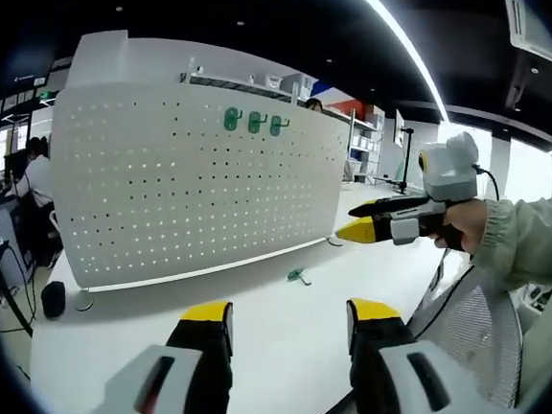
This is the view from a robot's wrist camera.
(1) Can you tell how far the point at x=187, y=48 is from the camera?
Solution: About 1984 mm
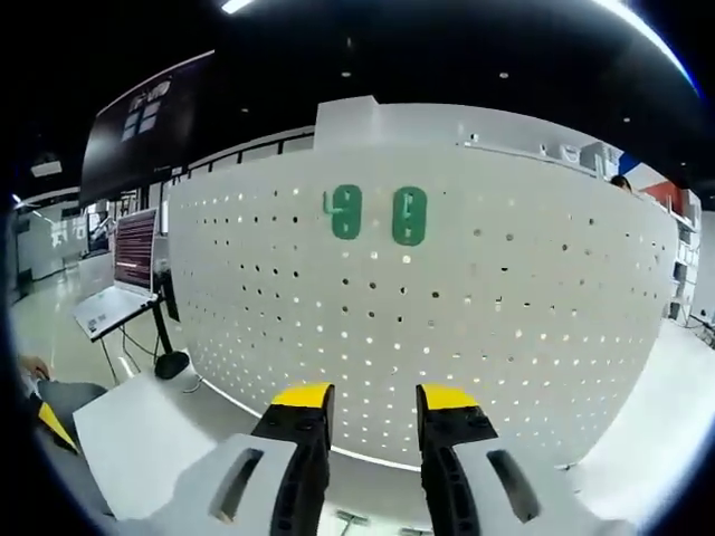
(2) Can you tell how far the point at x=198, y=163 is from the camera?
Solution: About 3895 mm
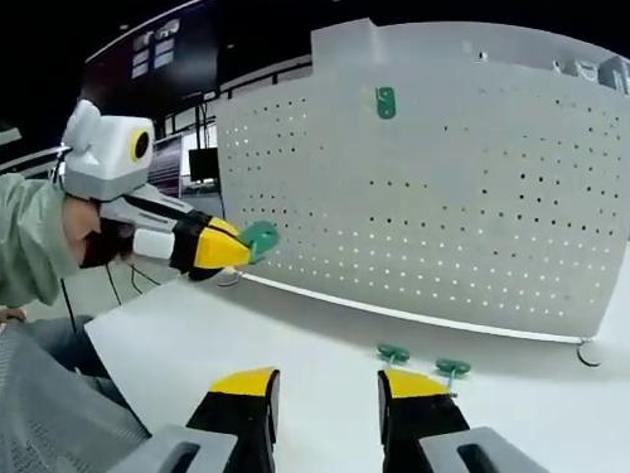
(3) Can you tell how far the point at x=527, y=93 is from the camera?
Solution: About 209 mm
